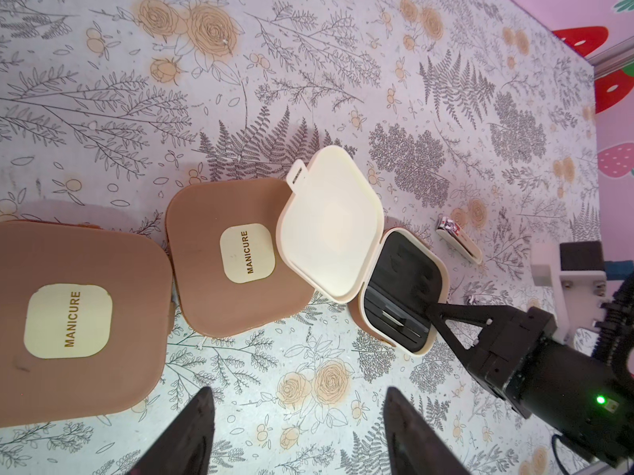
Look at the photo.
I want to know how far the spot at pixel (x=220, y=149) is from the camera. In millimetres, please.
approximately 216 mm
I'm checking: the spot at pixel (x=186, y=150) further than 310 mm from the camera? Write 1 for yes and 0 for no.
0
Note to self: check how much farther the spot at pixel (x=568, y=81) is from the camera than the spot at pixel (x=16, y=141). In millimetres, please.
approximately 349 mm
distance camera the spot at pixel (x=335, y=279)
In millimetres, please.
approximately 221 mm
